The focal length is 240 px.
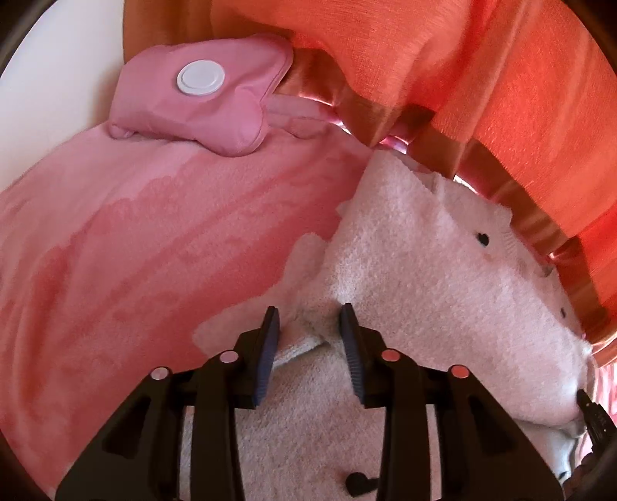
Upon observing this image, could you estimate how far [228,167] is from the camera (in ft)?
0.59

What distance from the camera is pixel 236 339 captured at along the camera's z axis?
0.368 ft

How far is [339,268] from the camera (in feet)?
0.40

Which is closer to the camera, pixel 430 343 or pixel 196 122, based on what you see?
pixel 430 343

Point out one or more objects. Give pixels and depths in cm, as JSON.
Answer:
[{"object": "pale pink fluffy garment", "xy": [444, 301], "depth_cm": 12.9}, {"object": "pink pouch", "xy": [204, 100], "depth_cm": 18.0}, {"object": "pink bedspread", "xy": [135, 251], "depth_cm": 12.3}]

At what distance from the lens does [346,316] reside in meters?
0.10

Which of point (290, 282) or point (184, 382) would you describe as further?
point (290, 282)

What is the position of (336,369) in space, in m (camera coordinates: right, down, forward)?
(0.015, 0.058, 0.107)

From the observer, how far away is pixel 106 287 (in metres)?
0.11

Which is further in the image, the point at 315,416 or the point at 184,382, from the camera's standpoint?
the point at 315,416

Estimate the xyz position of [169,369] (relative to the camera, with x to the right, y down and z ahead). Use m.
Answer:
(-0.048, 0.041, 0.065)

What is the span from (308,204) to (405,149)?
17.6cm

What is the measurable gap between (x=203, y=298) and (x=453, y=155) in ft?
0.98

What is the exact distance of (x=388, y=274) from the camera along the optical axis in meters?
0.13

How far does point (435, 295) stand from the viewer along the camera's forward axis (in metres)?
0.13

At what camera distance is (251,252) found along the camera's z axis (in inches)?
5.64

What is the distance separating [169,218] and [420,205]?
0.584ft

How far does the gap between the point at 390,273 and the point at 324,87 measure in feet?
0.76
